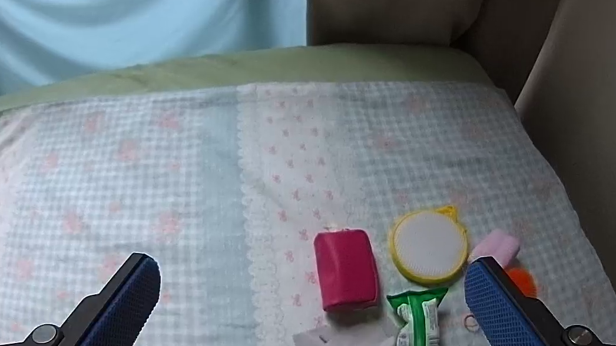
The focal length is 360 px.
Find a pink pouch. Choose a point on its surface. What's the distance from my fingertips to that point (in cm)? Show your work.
Where the fingertips would meet: at (314, 249), depth: about 13.1 cm
Pink pouch: at (348, 276), depth: about 41.3 cm
Ahead = object depth - fingertip depth = 41.3 - 13.1 = 28.2 cm
Right of the fingertips: about 4.0 cm
Down from the fingertips: about 11.0 cm
Distance = sqrt(ahead^2 + right^2 + down^2) = sqrt(28.2^2 + 4.0^2 + 11.0^2) = 30.5 cm
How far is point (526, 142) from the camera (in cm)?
59.9
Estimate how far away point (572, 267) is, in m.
0.447
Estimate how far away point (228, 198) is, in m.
0.521
